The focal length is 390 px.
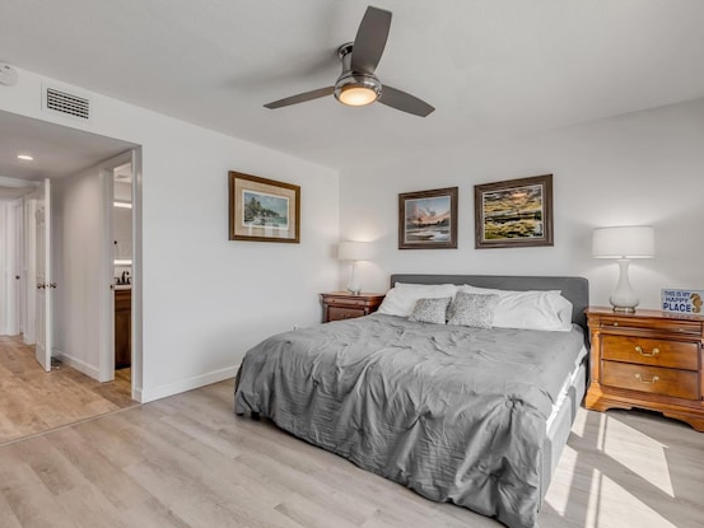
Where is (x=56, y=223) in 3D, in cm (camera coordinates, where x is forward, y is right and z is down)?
(470, -363, -50)

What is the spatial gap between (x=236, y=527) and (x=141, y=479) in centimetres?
73

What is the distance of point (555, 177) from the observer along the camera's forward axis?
385 cm

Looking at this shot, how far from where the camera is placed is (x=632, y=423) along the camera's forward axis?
2.91 meters

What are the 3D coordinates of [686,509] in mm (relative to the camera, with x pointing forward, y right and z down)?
(1899, 1606, 1181)

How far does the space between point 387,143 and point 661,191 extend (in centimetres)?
250

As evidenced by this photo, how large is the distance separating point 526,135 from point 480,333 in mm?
2186

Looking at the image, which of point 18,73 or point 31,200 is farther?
point 31,200

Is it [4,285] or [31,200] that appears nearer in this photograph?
[31,200]

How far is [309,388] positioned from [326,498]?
0.68m

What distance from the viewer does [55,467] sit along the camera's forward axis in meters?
2.22

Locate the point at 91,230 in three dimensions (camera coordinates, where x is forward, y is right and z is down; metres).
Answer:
(4.02, -2.74, -0.35)

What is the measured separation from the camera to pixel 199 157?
145 inches

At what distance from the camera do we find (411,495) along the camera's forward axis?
1986 mm

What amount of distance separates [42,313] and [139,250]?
6.49 ft

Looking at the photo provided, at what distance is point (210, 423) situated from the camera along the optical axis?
2841 mm

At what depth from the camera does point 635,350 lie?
301 centimetres

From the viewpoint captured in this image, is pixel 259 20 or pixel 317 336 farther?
pixel 317 336

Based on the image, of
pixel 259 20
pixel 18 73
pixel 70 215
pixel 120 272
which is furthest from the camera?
pixel 120 272

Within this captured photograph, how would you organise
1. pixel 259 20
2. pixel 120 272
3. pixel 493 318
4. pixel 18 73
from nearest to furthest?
1. pixel 259 20
2. pixel 18 73
3. pixel 493 318
4. pixel 120 272

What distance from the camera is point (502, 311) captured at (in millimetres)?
3468

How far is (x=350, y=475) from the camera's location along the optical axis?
2.17m

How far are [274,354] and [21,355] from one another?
408 centimetres
